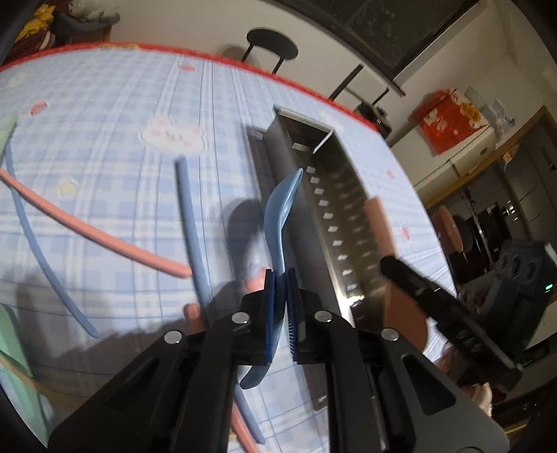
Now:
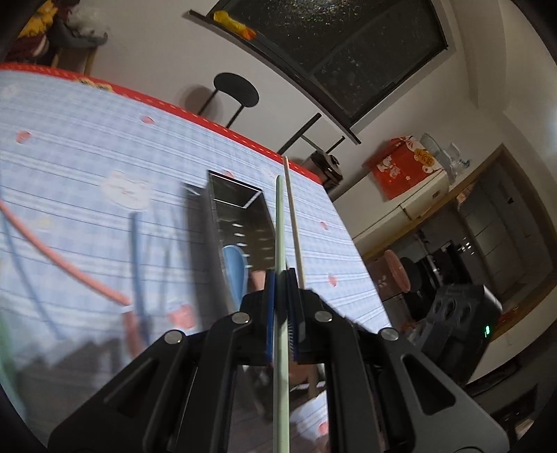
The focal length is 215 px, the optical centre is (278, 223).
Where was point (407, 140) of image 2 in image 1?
[452, 93]
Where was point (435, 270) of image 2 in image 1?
[481, 232]
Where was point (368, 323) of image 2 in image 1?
[438, 281]
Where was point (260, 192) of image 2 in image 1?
[331, 133]
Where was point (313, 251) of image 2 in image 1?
[386, 200]
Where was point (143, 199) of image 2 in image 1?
[197, 142]
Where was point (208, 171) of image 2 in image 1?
[273, 109]
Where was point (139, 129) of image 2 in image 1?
[179, 75]
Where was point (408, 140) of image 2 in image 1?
[453, 93]
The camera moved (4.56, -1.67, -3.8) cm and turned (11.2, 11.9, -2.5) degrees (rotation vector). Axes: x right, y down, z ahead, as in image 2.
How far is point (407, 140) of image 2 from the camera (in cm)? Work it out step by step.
Match in image 1: (452, 93)
Lens distortion: too large to triangulate
Depth by eye: about 155.0 cm
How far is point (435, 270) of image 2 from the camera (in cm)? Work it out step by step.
Match in image 1: (481, 232)
Lens distortion: too large to triangulate
Depth by eye: about 272.3 cm
